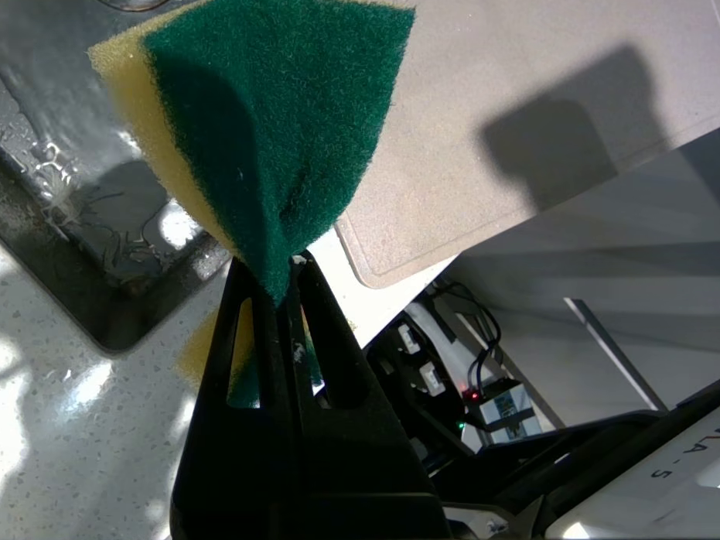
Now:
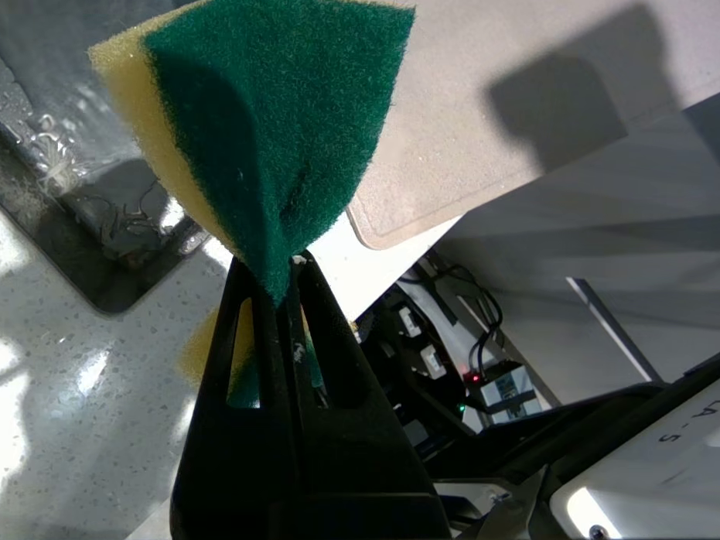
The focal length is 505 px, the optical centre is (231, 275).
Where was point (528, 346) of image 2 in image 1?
[527, 363]
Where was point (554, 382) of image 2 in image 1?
[554, 399]
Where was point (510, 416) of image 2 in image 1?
[509, 435]
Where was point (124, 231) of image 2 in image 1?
[126, 259]
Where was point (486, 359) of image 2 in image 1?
[485, 376]
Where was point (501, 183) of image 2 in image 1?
[496, 223]
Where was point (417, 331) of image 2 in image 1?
[416, 348]
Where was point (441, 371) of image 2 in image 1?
[441, 388]
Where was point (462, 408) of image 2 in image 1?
[461, 426]
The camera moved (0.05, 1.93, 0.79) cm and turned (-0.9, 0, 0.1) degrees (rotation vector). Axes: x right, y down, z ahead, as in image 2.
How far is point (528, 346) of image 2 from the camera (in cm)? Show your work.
In image 1: (527, 363)
Lens distortion: small
Corrected for the turn = (527, 363) rotated by (0.9, 0, -0.1) degrees = (526, 354)
Shift in y = 354 − 346 = 8 px, too small to triangulate
Depth ≈ 109.5 cm
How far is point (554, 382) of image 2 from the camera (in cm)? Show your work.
In image 1: (554, 399)
Lens distortion: small
Corrected for the turn = (554, 399) rotated by (0.9, 0, -0.1) degrees = (553, 390)
Shift in y = 390 − 382 = 8 px, too small to triangulate
Depth ≈ 111.3 cm
